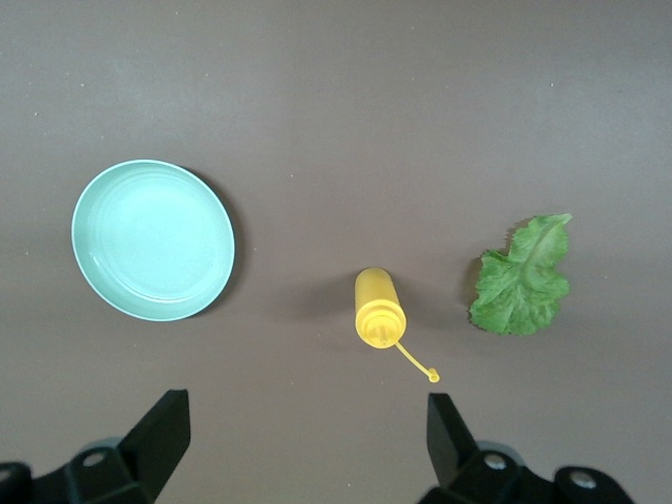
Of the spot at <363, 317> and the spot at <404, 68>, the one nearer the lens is the spot at <363, 317>.
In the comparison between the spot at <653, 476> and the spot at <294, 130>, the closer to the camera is the spot at <294, 130>.
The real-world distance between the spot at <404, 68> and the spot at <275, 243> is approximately 25.5 cm.
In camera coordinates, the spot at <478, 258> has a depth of 50.7 cm.
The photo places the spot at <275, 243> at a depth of 50.9 cm.
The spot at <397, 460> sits 57.4 cm from the camera.
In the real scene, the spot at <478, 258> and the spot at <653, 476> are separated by 41.1 cm, point to point.
